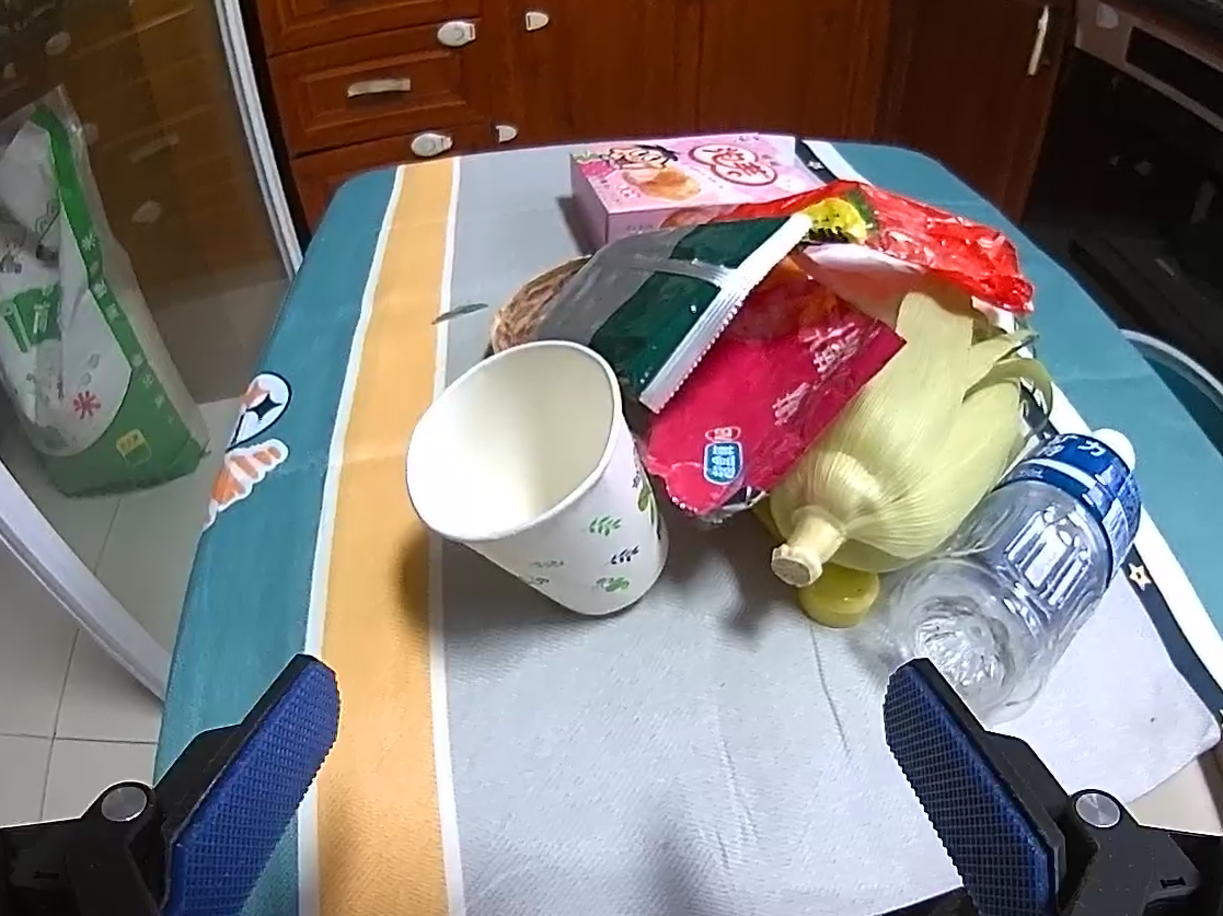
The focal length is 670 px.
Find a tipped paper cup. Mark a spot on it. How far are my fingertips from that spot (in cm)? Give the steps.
Where the fingertips would meet: pixel (604, 655), depth ≈ 13.1 cm
Tipped paper cup: pixel (533, 476), depth ≈ 23.3 cm
Forward = object depth - fingertip depth = 23.3 - 13.1 = 10.2 cm
Right of the fingertips ≈ -2.5 cm
Down from the fingertips ≈ -3.6 cm
Straight-line distance = √(forward² + right² + down²) = √(10.2² + (-2.5)² + (-3.6)²) = 11.1 cm
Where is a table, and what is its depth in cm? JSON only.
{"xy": [626, 755], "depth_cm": 21.3}
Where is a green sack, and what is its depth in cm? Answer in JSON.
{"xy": [68, 339], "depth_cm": 71.5}
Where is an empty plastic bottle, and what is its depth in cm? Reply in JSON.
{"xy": [1026, 564], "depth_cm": 18.7}
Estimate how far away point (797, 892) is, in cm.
17.7
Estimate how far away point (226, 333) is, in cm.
110.7
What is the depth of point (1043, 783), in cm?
6.9
